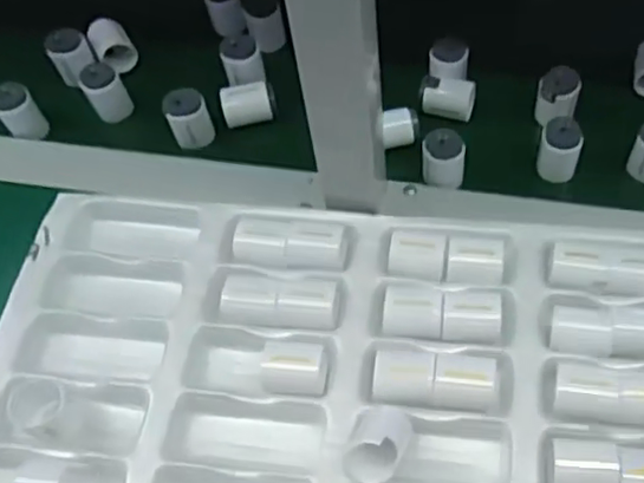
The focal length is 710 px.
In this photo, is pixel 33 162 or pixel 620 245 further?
pixel 33 162

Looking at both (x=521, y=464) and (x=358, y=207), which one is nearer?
(x=521, y=464)

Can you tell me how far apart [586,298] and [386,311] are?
0.128 m

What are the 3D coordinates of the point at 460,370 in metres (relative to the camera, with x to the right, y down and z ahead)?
(0.082, 0.077, 0.415)

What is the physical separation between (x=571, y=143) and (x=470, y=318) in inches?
6.18

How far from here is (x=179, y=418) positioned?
437 millimetres

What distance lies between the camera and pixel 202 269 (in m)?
0.483

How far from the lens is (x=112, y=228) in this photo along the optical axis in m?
0.537

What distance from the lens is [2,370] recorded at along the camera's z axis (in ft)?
1.522

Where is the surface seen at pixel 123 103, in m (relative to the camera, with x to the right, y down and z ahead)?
(-0.158, -0.111, 0.595)

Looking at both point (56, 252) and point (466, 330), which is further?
point (56, 252)

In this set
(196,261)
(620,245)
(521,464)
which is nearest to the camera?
(521,464)

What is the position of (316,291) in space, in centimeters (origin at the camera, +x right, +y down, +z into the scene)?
(-0.3, 3.1, 45.2)

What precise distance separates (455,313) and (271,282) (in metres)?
0.119

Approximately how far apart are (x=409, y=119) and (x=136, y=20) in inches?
23.40

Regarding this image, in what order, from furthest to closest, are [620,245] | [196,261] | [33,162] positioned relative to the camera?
1. [33,162]
2. [196,261]
3. [620,245]

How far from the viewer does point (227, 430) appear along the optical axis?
1.438 feet

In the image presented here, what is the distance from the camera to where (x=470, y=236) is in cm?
45.9

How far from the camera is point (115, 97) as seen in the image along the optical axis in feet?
1.924

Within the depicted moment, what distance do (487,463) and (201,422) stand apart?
17.3 centimetres

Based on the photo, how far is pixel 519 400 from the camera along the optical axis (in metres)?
0.411

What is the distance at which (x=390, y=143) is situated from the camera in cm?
53.6

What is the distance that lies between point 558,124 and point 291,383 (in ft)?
0.860
